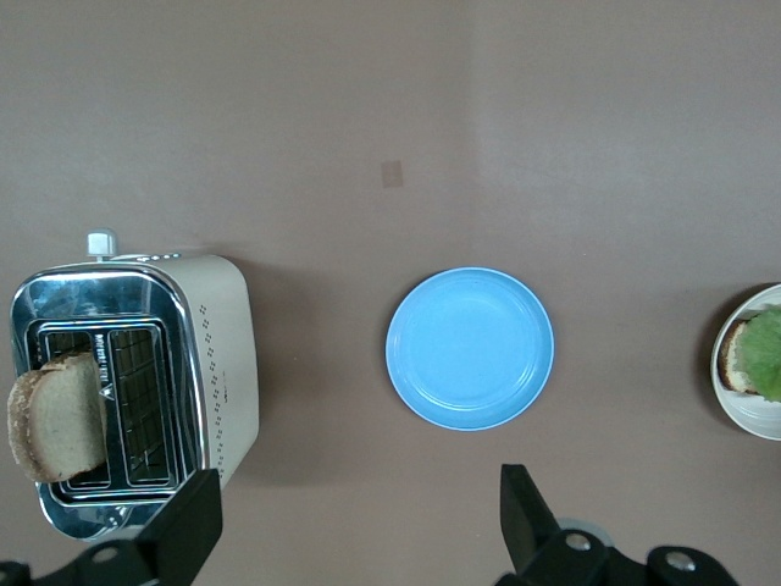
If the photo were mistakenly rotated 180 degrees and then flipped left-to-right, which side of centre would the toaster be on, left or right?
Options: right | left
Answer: left
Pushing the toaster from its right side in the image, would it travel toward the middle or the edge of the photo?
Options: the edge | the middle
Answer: the edge
